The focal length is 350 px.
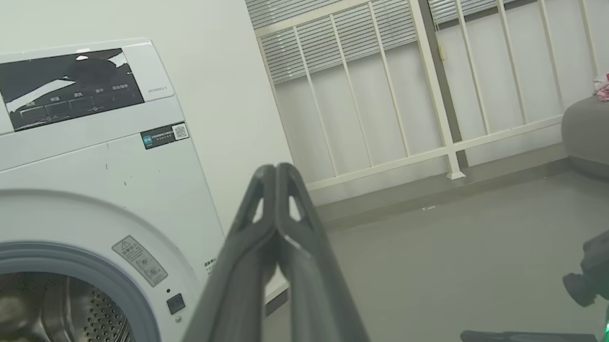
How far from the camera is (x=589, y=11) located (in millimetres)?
1412

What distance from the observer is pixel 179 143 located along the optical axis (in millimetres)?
495

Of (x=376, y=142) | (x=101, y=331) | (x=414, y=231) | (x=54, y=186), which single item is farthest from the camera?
(x=376, y=142)

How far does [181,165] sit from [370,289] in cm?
90.2

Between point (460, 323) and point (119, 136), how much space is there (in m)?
0.910

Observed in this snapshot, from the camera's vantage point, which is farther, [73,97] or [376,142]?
[376,142]

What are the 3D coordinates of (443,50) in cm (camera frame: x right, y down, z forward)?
(64.3, -56.3, 162.7)

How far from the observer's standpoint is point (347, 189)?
198.5cm

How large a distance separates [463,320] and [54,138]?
974 mm

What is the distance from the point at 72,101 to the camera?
1.358 feet

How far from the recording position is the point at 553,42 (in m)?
1.494

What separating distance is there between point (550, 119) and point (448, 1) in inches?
28.33

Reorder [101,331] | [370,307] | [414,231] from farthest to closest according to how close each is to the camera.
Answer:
[414,231] → [370,307] → [101,331]

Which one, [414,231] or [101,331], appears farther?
[414,231]

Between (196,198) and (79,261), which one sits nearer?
(79,261)

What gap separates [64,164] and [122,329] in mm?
242

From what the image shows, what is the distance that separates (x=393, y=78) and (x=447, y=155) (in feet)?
1.550

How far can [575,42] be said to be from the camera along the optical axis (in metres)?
1.465

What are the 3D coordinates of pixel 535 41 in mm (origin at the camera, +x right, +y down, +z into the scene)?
(1012, -570, 1530)

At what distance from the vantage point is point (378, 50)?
166.1 cm

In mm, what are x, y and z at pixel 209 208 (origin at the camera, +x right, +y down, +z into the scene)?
(-141, 55, 519)

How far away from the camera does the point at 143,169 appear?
0.462 metres

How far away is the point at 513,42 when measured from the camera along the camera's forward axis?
61.31 inches
